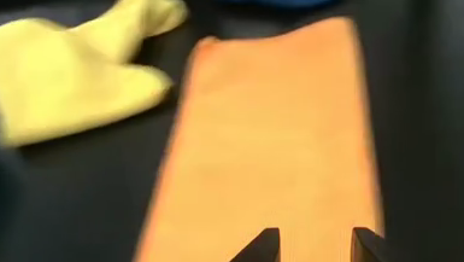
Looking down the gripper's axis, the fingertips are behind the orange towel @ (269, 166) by 175 mm.
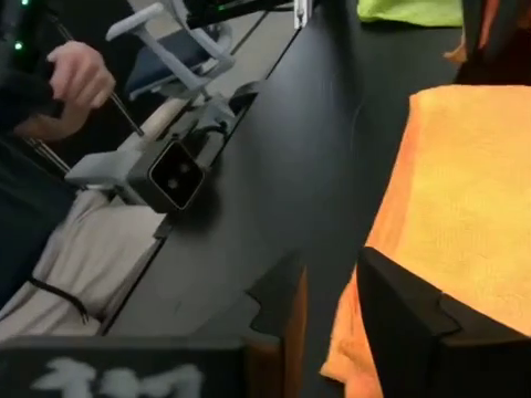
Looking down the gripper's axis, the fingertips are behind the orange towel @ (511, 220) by 75 mm.
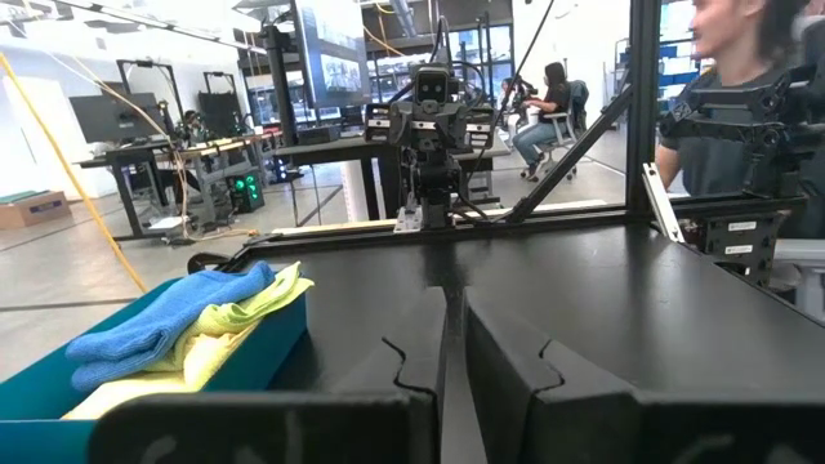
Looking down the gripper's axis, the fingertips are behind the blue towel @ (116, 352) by 186 mm.
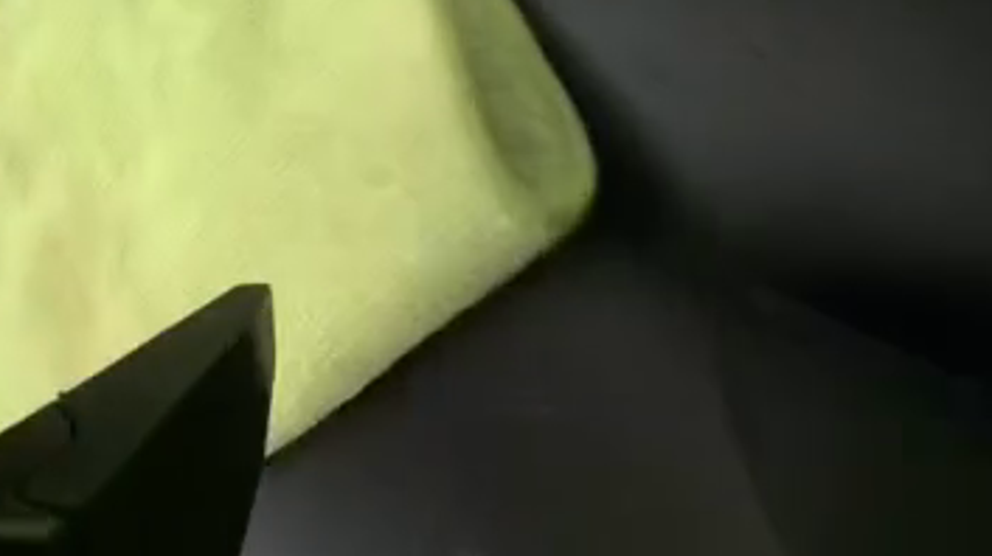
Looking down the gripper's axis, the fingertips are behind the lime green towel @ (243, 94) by 77 mm.
